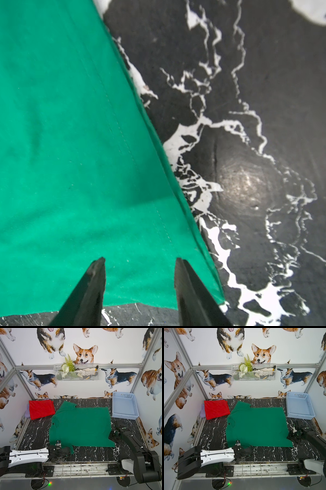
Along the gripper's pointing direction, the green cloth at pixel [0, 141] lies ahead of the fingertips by 6 centimetres.
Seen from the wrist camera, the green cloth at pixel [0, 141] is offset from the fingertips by 10 centimetres left.
